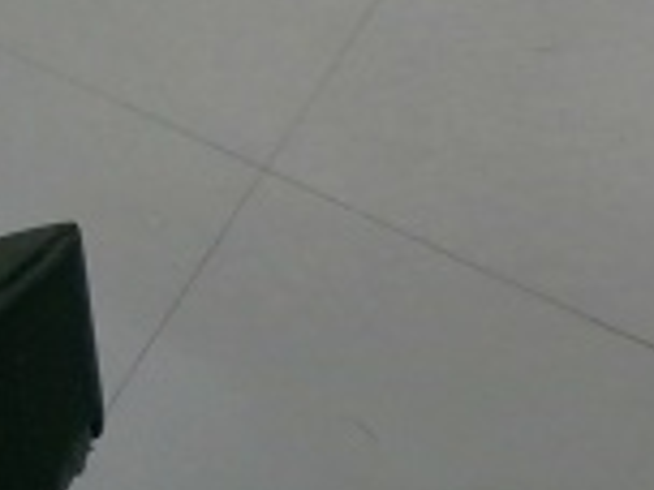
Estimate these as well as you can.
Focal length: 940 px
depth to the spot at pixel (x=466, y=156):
7.8 in
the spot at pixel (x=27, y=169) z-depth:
8.5 in
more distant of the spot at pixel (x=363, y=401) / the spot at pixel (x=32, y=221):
The spot at pixel (x=32, y=221)
